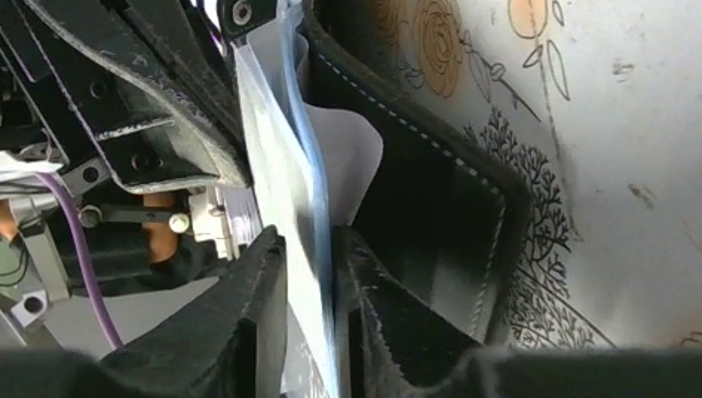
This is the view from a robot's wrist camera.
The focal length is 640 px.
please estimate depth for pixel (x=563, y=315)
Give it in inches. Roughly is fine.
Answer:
Approx. 5 in
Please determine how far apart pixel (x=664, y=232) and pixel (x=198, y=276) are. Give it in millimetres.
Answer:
Approx. 1547 mm
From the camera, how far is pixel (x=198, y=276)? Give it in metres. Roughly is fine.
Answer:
Approx. 1.57 m
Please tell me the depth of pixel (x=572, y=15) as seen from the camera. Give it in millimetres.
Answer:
Approx. 101 mm
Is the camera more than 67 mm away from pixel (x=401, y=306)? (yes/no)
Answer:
Yes
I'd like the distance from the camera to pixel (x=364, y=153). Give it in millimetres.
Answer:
Approx. 143 mm
